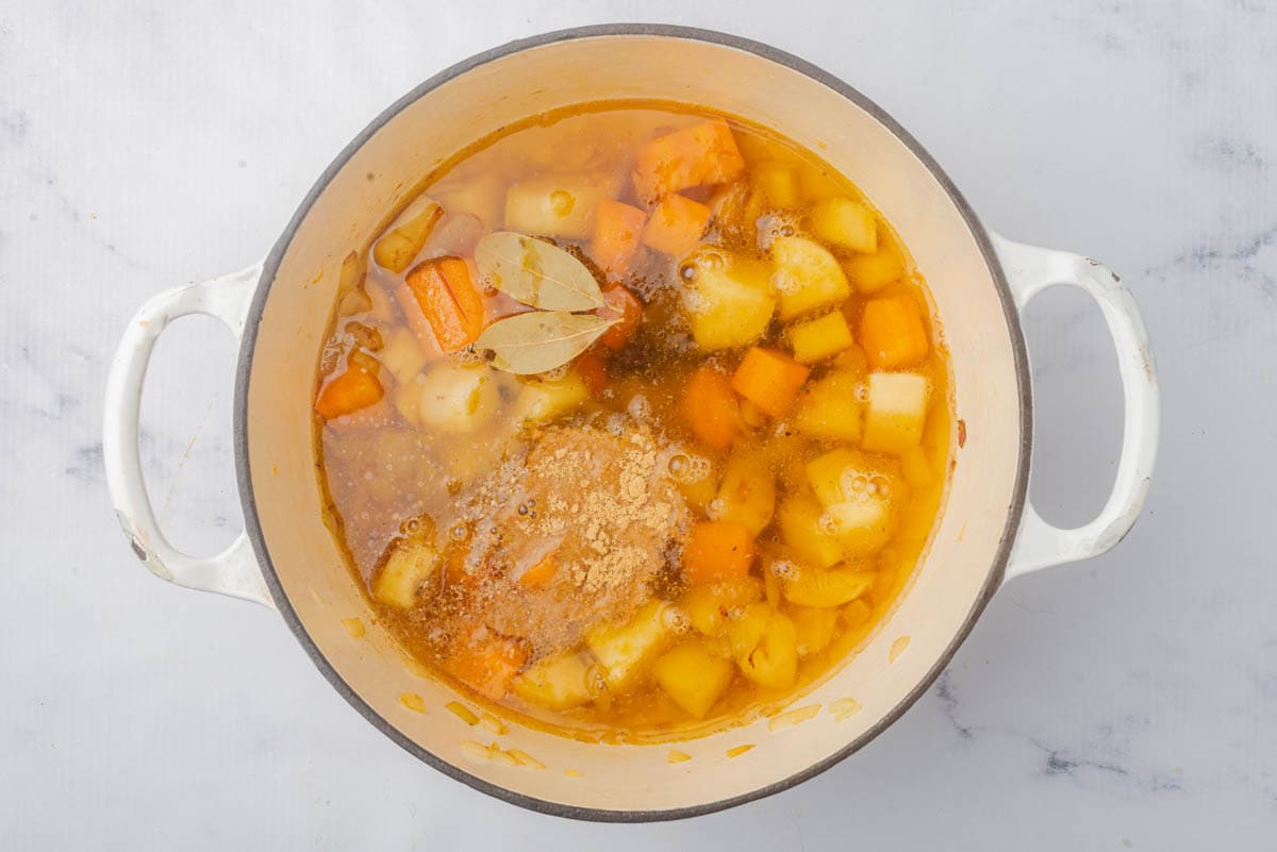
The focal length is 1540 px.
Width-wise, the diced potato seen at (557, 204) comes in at 0.8 inches.
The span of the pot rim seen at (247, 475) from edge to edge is 9.5 inches.
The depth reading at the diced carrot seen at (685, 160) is 20.8 inches.
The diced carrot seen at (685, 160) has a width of 0.8 inches.
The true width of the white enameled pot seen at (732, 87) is 13.4 inches.
